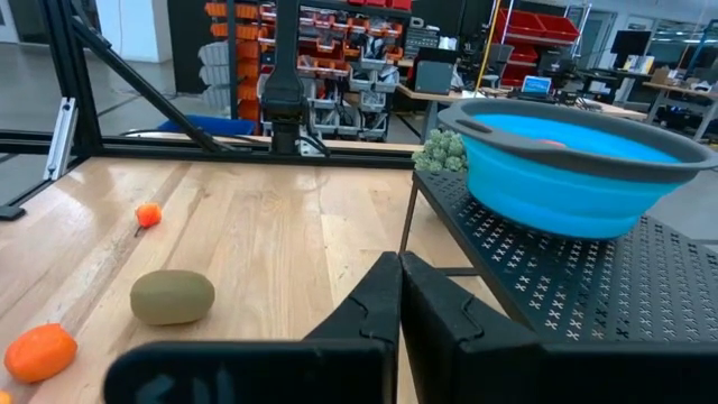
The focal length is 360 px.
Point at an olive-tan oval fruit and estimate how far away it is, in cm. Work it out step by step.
Position in the image: (171, 293)
Edges: (172, 271), (172, 323)
Apparent size = 323 - 271 = 52 px
True size: about 4.8 cm
Distance = focal length * true size / apparent size = 360 * 4.8 / 52 = 33.2 cm
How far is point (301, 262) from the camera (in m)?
0.455
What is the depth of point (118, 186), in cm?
58.0
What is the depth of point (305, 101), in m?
0.709
